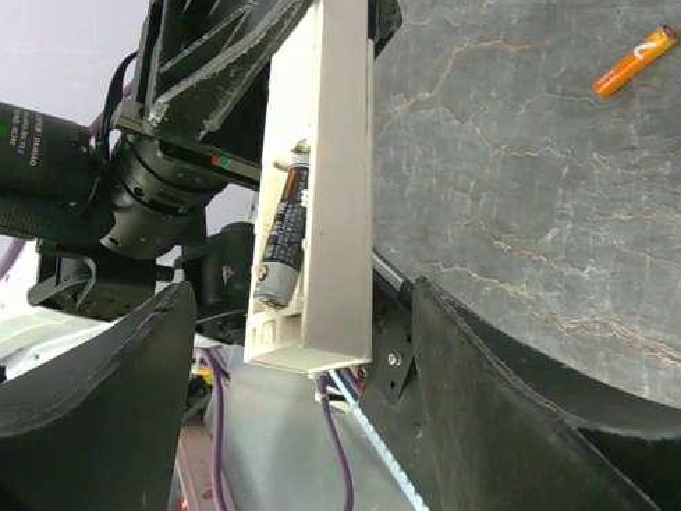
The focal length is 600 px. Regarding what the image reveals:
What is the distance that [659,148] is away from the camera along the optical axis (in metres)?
0.291

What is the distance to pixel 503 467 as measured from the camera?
3.25 inches

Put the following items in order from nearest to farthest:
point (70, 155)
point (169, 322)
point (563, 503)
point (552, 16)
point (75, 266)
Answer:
point (563, 503), point (169, 322), point (70, 155), point (75, 266), point (552, 16)

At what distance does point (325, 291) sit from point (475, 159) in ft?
0.939

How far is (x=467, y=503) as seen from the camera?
10.1cm

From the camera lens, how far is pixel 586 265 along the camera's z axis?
32.4 cm

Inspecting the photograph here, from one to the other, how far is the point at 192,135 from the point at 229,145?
0.016 meters

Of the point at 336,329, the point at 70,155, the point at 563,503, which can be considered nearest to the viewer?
the point at 563,503

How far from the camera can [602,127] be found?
32.1 centimetres

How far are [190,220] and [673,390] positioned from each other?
243mm

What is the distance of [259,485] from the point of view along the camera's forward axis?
690 millimetres

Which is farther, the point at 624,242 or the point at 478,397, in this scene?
the point at 624,242

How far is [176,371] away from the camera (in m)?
0.125

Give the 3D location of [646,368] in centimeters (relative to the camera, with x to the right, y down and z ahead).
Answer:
(14.2, 5.2, 29.0)

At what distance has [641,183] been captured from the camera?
0.299 meters

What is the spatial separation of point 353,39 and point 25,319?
315 millimetres

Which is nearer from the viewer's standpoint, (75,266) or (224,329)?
(75,266)

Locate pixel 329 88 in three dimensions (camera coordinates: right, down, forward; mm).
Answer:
(-3, -48, 169)

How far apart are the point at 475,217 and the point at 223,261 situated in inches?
7.10

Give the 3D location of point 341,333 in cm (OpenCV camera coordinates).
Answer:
(0.0, 1.9, 14.8)

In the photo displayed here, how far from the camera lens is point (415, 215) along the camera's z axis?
465 millimetres

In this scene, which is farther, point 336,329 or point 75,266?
point 75,266

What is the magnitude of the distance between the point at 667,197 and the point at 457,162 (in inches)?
6.26
